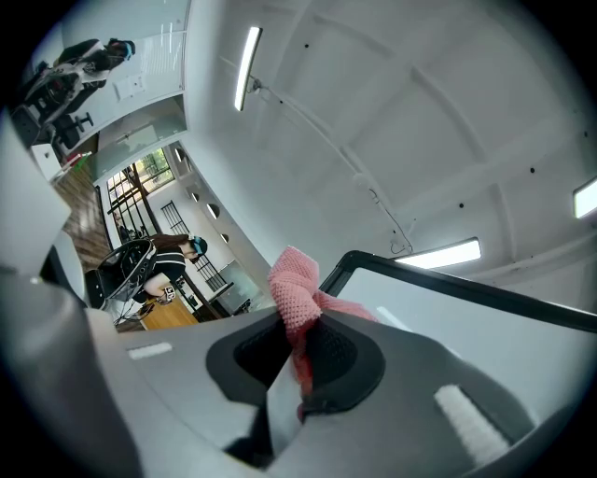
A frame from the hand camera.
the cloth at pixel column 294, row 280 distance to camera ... 11 cm
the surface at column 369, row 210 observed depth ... 210 cm
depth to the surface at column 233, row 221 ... 224 cm
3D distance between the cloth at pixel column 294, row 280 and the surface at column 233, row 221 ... 244 cm
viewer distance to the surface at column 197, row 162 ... 218 cm
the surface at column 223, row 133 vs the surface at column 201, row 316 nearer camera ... the surface at column 201, row 316
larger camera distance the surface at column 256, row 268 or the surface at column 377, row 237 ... the surface at column 256, row 268
